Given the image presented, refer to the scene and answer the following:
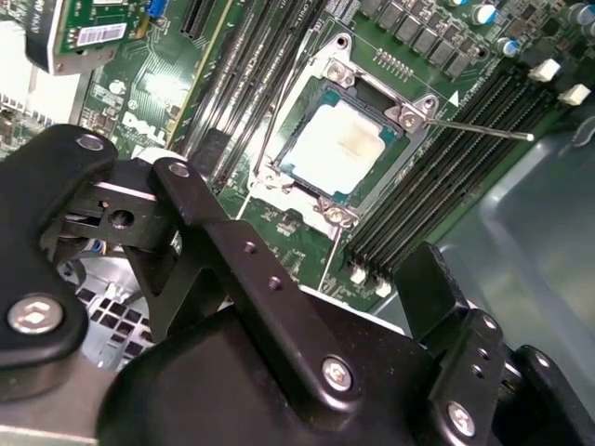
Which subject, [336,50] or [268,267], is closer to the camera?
[268,267]

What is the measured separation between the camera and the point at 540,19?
17.2 centimetres

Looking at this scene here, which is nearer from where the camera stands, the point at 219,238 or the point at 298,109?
the point at 219,238

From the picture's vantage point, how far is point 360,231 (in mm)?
237

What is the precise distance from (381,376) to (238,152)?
0.541 ft

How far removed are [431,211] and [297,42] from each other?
0.12 m

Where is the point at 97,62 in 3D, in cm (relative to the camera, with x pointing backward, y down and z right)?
(-16.3, -7.1, -8.9)

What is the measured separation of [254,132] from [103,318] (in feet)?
0.63

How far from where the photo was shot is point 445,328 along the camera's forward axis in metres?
0.11

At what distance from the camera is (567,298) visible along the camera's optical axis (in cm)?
14.7

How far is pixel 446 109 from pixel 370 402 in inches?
6.75

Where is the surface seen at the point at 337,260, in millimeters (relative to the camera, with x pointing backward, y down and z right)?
(-253, 27, 28)

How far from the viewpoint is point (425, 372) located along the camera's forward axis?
0.275 ft

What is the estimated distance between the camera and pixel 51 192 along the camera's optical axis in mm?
71

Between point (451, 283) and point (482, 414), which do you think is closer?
point (482, 414)

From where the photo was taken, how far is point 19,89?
0.20m

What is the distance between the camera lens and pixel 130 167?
9.7 cm

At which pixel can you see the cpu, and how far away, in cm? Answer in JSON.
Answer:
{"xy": [340, 149], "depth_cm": 20.3}
